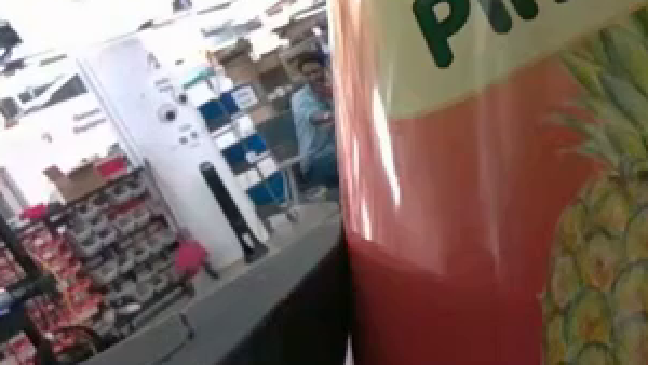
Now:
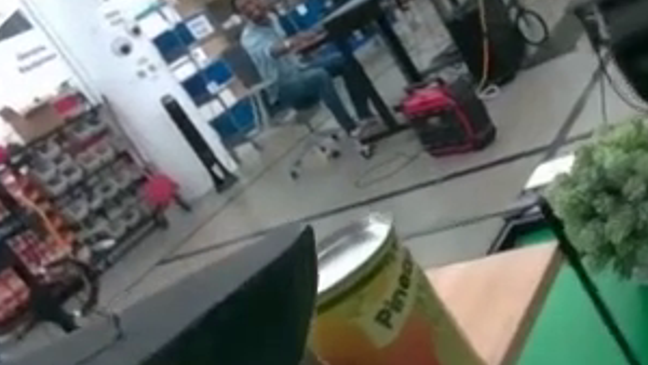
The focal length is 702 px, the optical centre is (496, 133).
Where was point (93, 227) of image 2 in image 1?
[121, 290]
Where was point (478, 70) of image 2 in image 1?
hidden
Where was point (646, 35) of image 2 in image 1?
moved
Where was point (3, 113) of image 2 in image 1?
[49, 172]
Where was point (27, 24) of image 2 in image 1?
[83, 87]
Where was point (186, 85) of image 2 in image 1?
[226, 153]
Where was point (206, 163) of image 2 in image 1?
[237, 231]
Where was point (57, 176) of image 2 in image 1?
[92, 236]
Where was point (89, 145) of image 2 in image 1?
[127, 208]
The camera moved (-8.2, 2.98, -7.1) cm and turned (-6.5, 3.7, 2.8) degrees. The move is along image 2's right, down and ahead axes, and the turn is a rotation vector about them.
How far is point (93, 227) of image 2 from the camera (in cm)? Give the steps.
Match in image 1: (121, 290)
Lens distortion: small
With the camera's turn undone = (121, 290) rotated by (6.5, -3.7, -2.8) degrees = (76, 232)
Disparity in x = 76 − 93 = -17 px
Pixels from centre = 76 − 496 = -420 px
Depth = (focal length × move right − pixels from centre × move ahead) / disparity = (702 × (-8.2) − (-420) × (-7.1)) / (-17) = (-5756.4 − 2982) / (-17) = -8738.4 / (-17) = 514.0 cm
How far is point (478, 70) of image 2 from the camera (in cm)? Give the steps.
Match in image 1: hidden, so can't triangulate
Depth ≈ 484.0 cm
